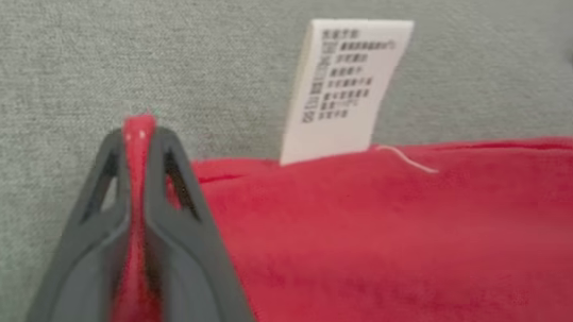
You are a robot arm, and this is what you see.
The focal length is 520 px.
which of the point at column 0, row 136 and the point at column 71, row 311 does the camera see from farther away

The point at column 0, row 136

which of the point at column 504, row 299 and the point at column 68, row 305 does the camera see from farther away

The point at column 504, row 299

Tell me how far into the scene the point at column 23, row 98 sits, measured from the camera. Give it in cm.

11.6 centimetres

